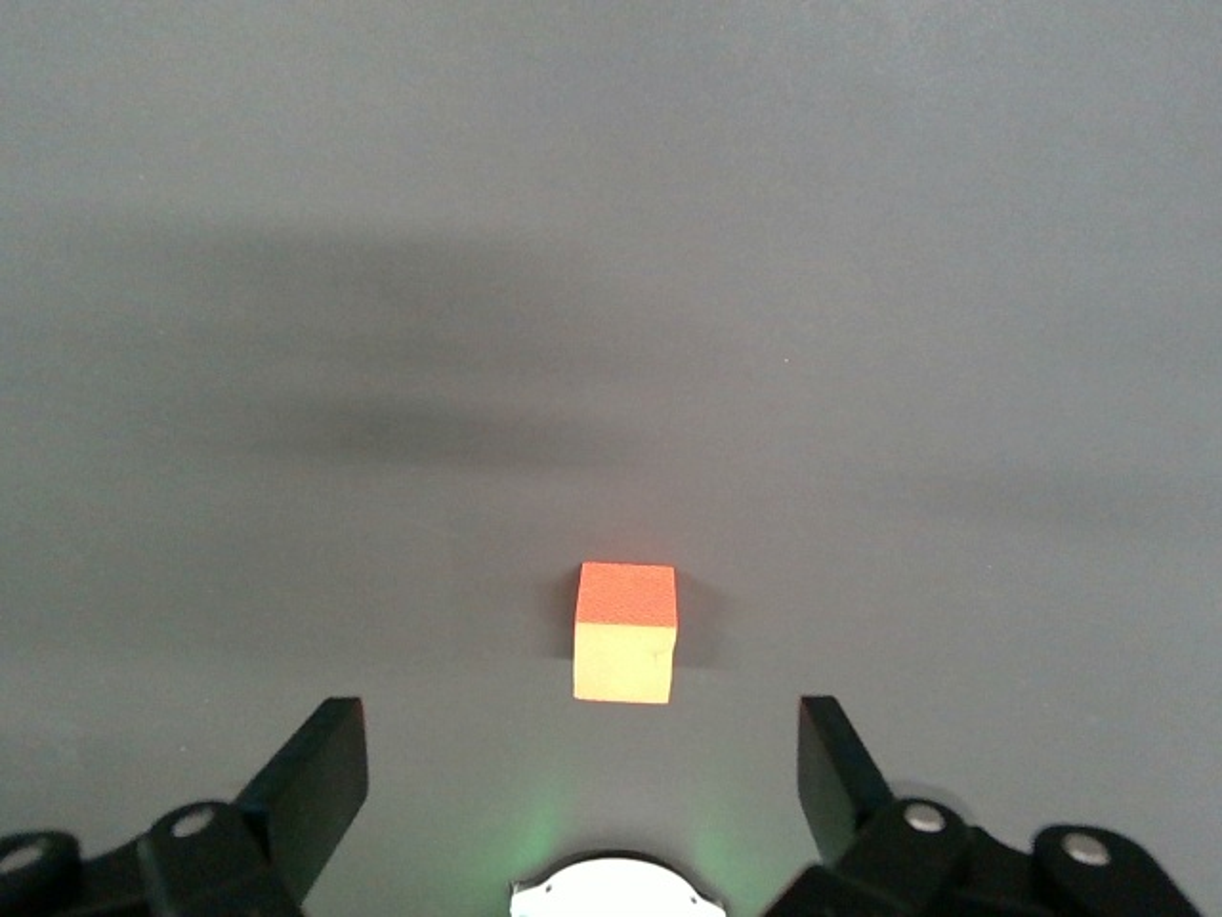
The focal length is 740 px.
How long is the orange block at its longest point?
85mm

How wide does the orange block measure?
59mm

How far does the camera sit from the orange block?
435mm

